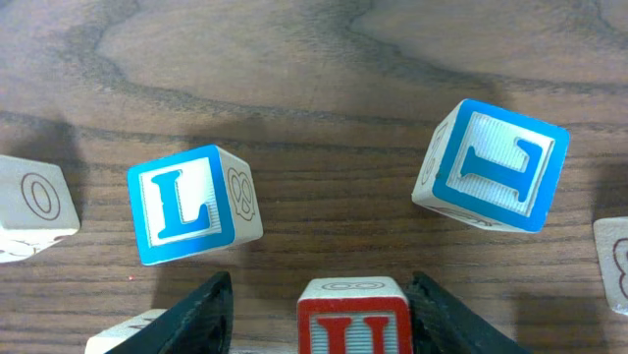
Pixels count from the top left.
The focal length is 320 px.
Input: In the camera image, the cube at <351, 309> is absent from which side of the block at <194, 209>: right or left?
Output: Left.
Input: If the robot turns its camera a little to the left, does the block at <194, 209> move toward the middle of the view?
Output: Yes.
